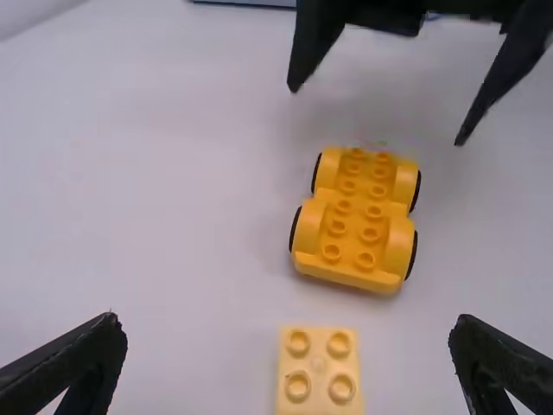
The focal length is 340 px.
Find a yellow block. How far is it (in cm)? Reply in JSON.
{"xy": [320, 360], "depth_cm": 12.9}
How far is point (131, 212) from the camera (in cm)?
21.3
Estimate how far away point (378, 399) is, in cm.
14.0
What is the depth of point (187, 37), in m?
0.41
